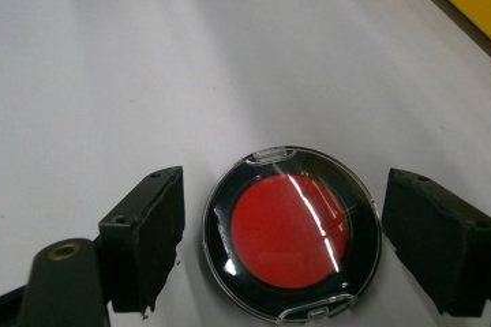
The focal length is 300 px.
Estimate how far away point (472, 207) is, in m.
0.068
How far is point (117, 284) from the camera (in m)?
0.063
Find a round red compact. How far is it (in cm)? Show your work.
Position in the image: (292, 235)
Edge pixels: (203, 235), (379, 235)
Apparent span = 379 - 203 = 176 px
Physical span ≈ 5.8 cm
Depth = focal length * physical span / apparent span = 300 * 5.8 / 176 = 9.9 cm
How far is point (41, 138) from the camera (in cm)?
12.8
